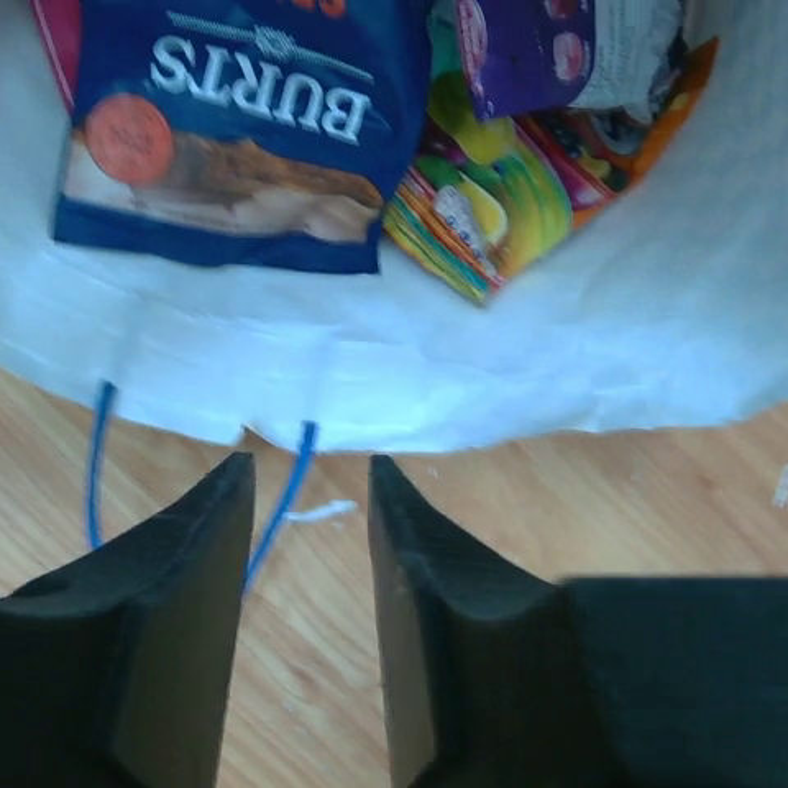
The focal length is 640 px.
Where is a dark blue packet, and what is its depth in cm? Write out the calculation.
Position in the image: (245, 130)
Opposite edges: (72, 118), (418, 139)
Size in pixels = sqrt((418 - 72)^2 + (139 - 118)^2) = 347 px
Actual size: about 12.9 cm
Distance = focal length * actual size / size in pixels = 640 * 12.9 / 347 = 23.8 cm
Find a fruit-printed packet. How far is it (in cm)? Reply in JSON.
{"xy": [493, 192], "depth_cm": 26.0}
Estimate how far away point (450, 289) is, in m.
0.271
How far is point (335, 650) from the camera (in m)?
0.261
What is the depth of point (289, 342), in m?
0.254
